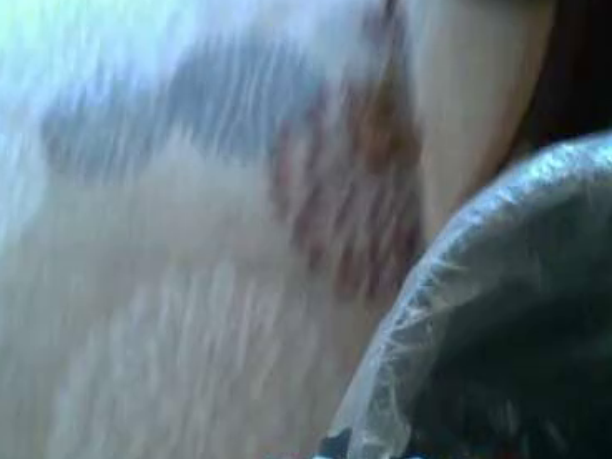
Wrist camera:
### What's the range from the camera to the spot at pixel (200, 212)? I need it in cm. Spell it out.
Eighty-two centimetres.

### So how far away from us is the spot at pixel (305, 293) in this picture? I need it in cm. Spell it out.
Seventy-six centimetres.

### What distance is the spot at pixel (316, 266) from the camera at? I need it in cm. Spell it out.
Seventy-six centimetres.

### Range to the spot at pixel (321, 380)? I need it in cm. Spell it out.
Seventy-seven centimetres.

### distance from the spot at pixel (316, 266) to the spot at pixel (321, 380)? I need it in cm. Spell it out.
Twelve centimetres.

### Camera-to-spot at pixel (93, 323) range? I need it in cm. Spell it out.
Seventy-nine centimetres.

